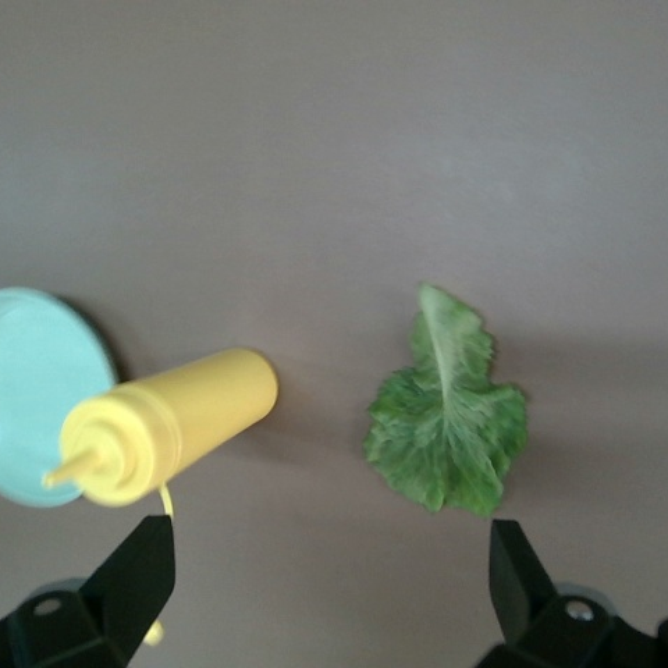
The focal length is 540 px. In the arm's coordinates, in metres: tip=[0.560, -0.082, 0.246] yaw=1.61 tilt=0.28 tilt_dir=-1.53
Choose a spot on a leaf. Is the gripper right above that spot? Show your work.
Leaf: pixel (447, 432)
Where the gripper would land: (442, 384)
Error right in the picture ≈ 0.003 m
Error up in the picture ≈ -0.037 m
Picture right, in the arm's axes = (cos(yaw), sin(yaw)) = (cos(1.61), sin(1.61)) = (-0.039, 0.999)
Picture up, in the arm's axes = (-sin(yaw), cos(yaw)) = (-0.999, -0.039)
Move = error right * picture right + error up * picture up = 0.003 * (-0.039, 0.999) + (-0.037) * (-0.999, -0.039) = (0.037, 0.004) m
New position = tip + move = (0.560, -0.082) + (0.037, 0.004) = (0.597, -0.078) m
Length of the move = sqrt(0.037^2 + 0.004^2) = 0.037 m
Lined up (within 0.02 m)? 0.037 >= 0.02, so no
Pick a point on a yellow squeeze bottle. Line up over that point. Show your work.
Yellow squeeze bottle: pixel (132, 437)
Where the gripper would land: (442, 384)
Error right in the picture ≈ -0.145 m
Error up in the picture ≈ -0.007 m
Picture right, in the arm's axes = (cos(yaw), sin(yaw)) = (cos(1.61), sin(1.61)) = (-0.039, 0.999)
Picture up, in the arm's axes = (-sin(yaw), cos(yaw)) = (-0.999, -0.039)
Move = error right * picture right + error up * picture up = -0.145 * (-0.039, 0.999) + (-0.007) * (-0.999, -0.039) = (0.013, -0.145) m
New position = tip + move = (0.560, -0.082) + (0.013, -0.145) = (0.573, -0.227) m
Length of the move = sqrt(0.013^2 + (-0.145)^2) = 0.146 m
Lined up before moving (within 0.02 m)? 0.146 >= 0.02, so no
